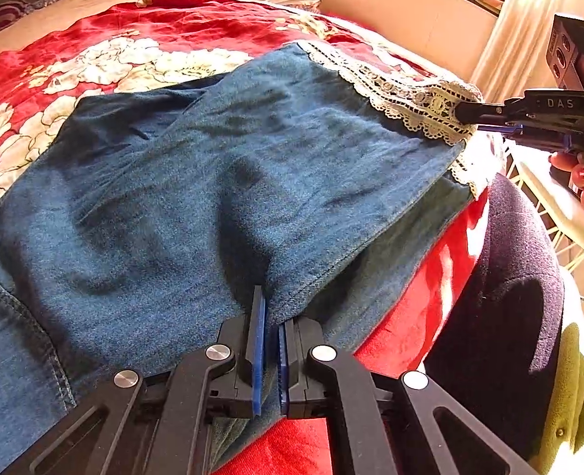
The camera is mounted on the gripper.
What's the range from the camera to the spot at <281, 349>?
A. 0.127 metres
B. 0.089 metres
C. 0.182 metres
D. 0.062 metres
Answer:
B
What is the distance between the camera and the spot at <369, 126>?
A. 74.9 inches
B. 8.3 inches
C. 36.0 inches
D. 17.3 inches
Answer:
B
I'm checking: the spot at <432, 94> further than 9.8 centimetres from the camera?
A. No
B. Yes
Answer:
B
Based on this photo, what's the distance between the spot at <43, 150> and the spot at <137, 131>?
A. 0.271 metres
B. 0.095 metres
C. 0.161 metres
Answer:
B
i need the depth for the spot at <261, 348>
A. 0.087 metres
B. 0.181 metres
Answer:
A
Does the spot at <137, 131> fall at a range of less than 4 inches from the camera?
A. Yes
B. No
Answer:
B
